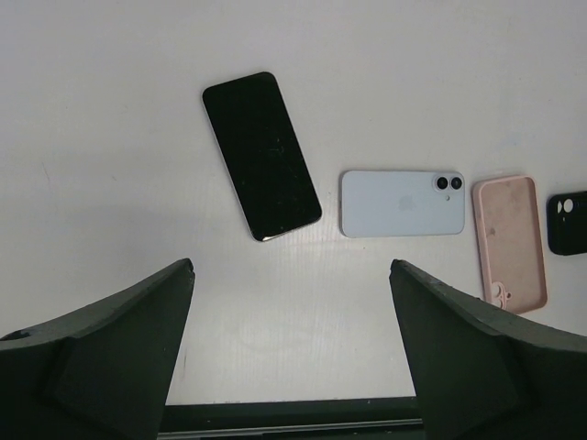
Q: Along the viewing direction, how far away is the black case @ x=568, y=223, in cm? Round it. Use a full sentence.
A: The black case @ x=568, y=223 is at a depth of 44 cm.
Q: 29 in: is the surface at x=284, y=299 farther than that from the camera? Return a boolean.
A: false
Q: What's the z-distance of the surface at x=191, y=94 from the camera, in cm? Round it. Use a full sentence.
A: The depth of the surface at x=191, y=94 is 34 cm.
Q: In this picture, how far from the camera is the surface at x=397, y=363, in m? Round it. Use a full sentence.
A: The estimated depth of the surface at x=397, y=363 from the camera is 0.40 m.
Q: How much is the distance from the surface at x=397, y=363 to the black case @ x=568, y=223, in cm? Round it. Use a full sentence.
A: Between the surface at x=397, y=363 and the black case @ x=568, y=223, the distance is 27 cm.
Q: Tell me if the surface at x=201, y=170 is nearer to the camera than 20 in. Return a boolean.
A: true
